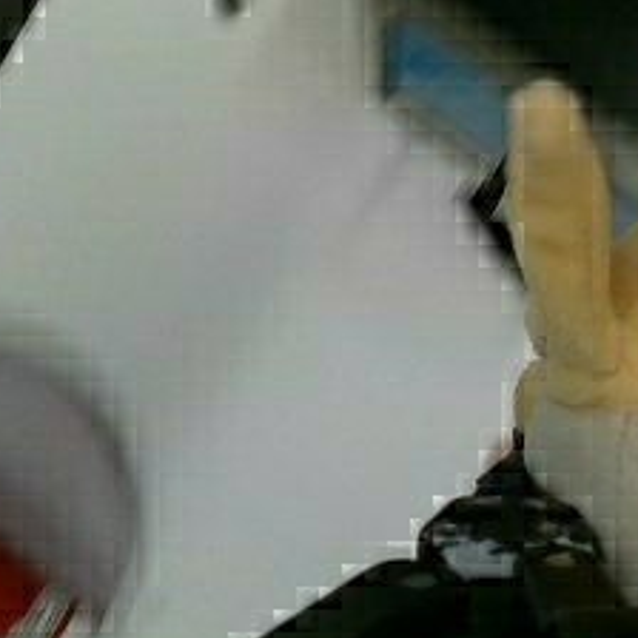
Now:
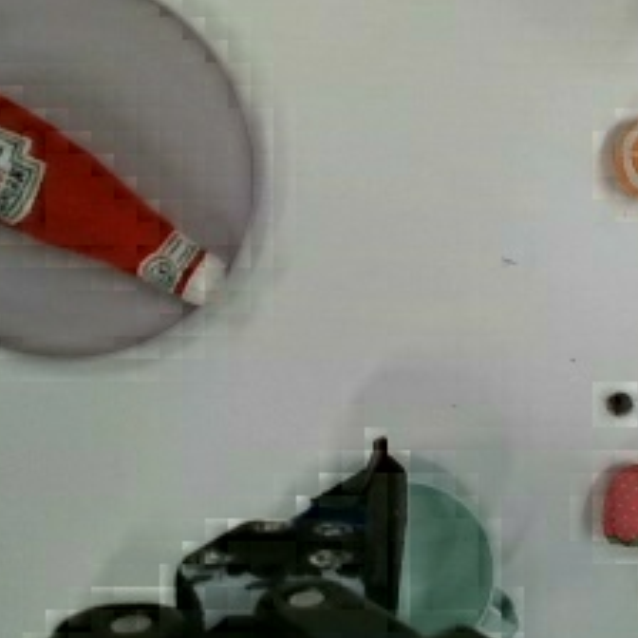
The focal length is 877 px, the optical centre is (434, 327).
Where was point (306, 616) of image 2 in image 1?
on the gripper
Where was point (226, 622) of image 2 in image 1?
on the gripper
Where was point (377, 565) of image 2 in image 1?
on the gripper
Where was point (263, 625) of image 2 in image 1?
on the gripper
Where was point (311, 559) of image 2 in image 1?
on the gripper
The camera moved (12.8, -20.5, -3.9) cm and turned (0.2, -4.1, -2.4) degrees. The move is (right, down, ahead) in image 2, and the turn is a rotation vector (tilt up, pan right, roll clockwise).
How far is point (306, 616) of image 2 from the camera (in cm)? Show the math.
Match in image 1: it moves with the camera, so can't triangulate
Depth ≈ 9.8 cm
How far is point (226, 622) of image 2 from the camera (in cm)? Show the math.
Match in image 1: it moves with the camera, so can't triangulate
Depth ≈ 10.6 cm
